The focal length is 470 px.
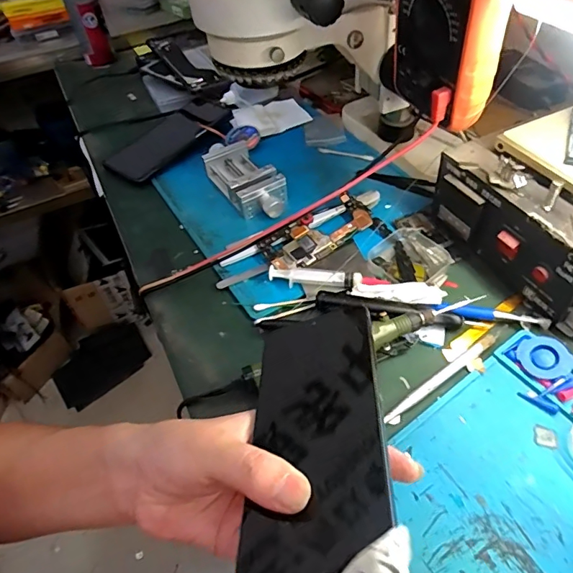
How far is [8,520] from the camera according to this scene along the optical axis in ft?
1.124

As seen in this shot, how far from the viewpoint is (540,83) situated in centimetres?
55.5

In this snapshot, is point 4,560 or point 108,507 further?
point 4,560

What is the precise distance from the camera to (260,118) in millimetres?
631

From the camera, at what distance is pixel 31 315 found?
1.284 metres

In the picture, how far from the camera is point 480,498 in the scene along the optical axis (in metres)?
0.307

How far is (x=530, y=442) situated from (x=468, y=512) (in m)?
0.069

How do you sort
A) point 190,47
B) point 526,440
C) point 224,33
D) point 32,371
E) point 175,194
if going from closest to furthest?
point 526,440 → point 224,33 → point 175,194 → point 190,47 → point 32,371

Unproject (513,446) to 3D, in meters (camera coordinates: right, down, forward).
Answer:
(0.159, 0.111, 0.327)

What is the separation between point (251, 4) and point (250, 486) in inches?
13.34

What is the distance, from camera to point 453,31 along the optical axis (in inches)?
11.89

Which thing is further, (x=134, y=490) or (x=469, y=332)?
(x=469, y=332)

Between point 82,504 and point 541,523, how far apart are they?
28.6 cm

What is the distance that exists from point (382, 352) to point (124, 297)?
1076mm

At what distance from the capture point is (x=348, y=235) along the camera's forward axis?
47.5 cm

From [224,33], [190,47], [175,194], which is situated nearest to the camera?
[224,33]

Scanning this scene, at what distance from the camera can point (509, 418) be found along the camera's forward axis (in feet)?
1.117

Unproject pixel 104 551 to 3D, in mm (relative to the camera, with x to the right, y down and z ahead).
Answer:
(-365, 531, 1001)

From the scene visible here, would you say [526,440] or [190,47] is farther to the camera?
[190,47]

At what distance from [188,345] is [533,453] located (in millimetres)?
276

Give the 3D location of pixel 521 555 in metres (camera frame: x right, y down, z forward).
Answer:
(0.142, 0.161, 0.286)

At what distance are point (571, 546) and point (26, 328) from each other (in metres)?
1.280

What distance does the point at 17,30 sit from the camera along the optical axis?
2.667 feet
